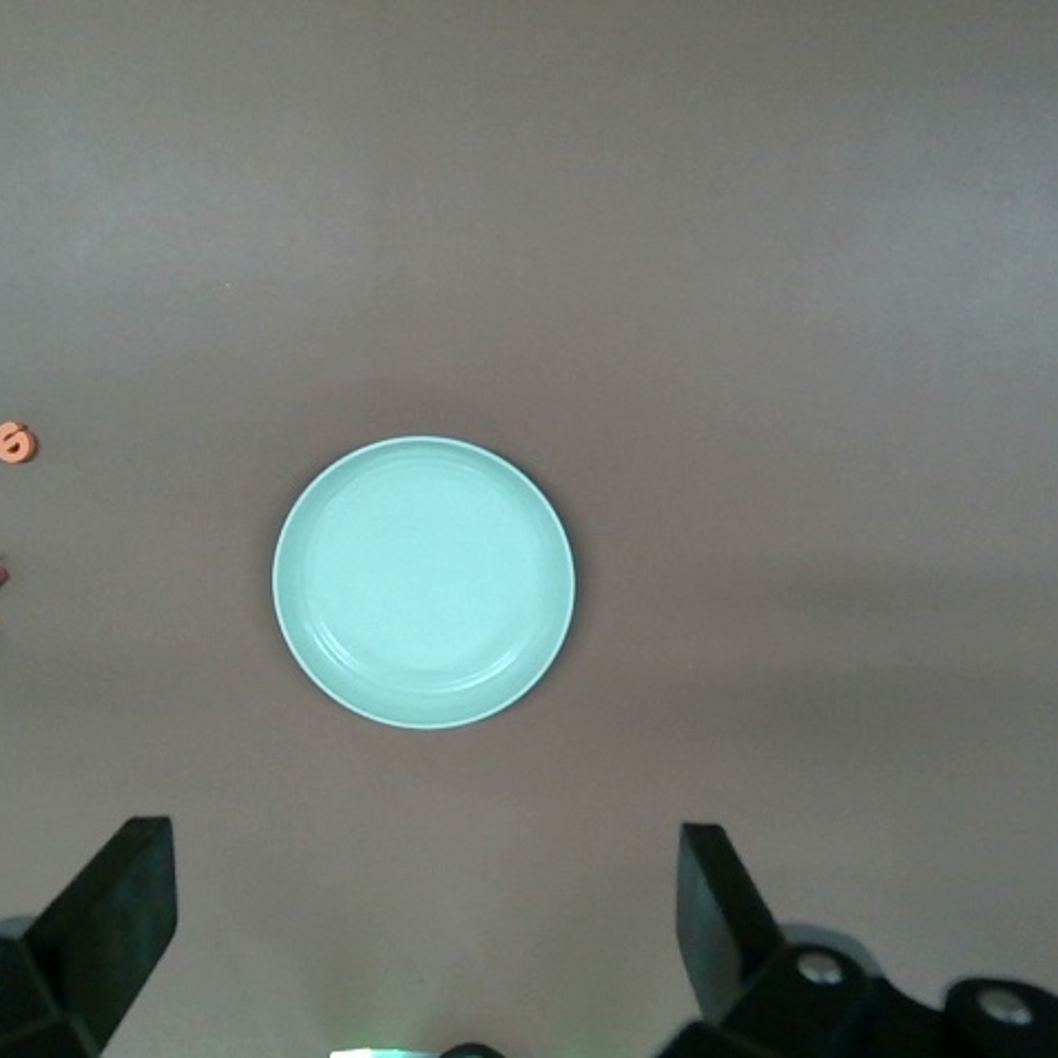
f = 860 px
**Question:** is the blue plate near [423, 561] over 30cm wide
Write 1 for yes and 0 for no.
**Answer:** 0

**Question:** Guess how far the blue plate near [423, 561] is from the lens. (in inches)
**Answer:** 22.8in.

